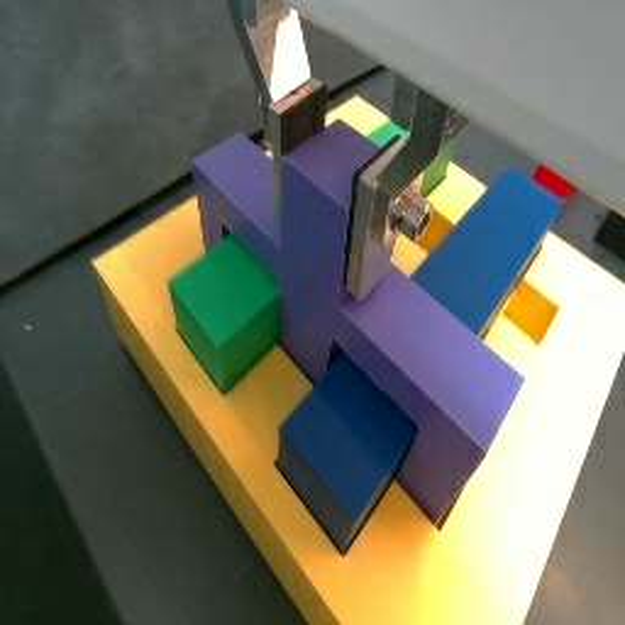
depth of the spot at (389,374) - 13.9 centimeters
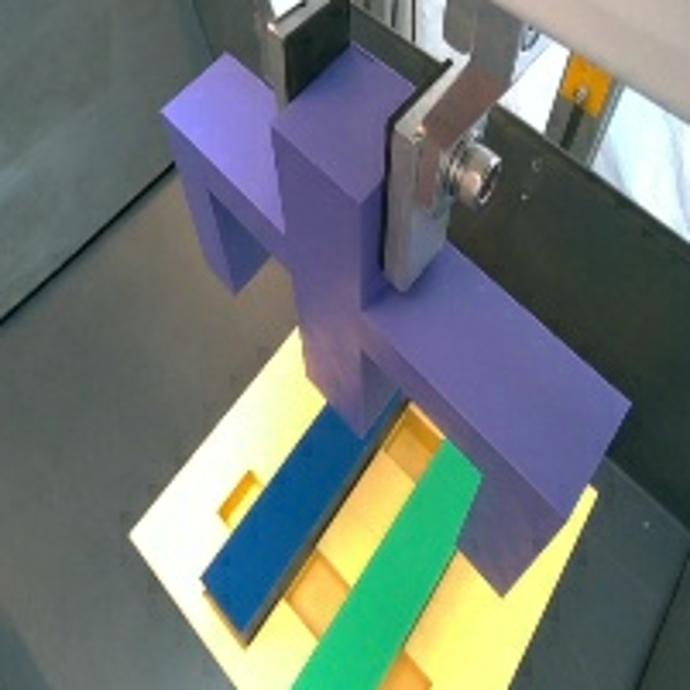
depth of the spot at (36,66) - 48.4 centimeters
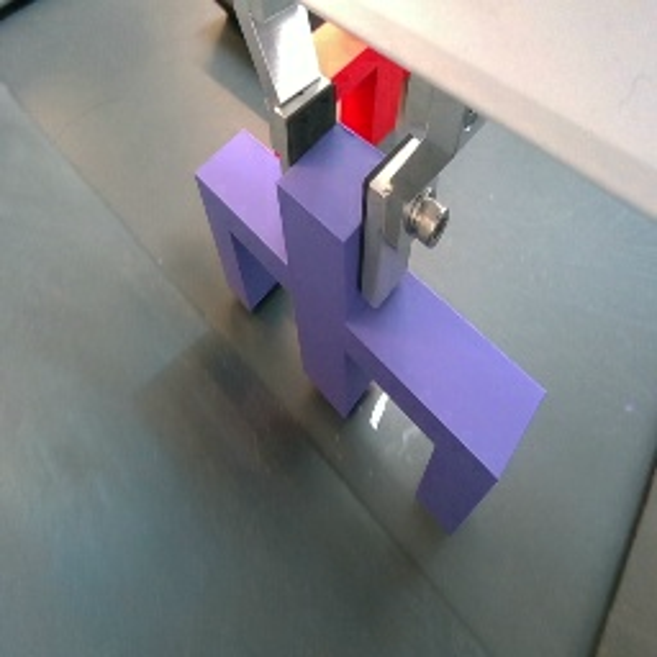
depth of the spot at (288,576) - 18.2 centimeters
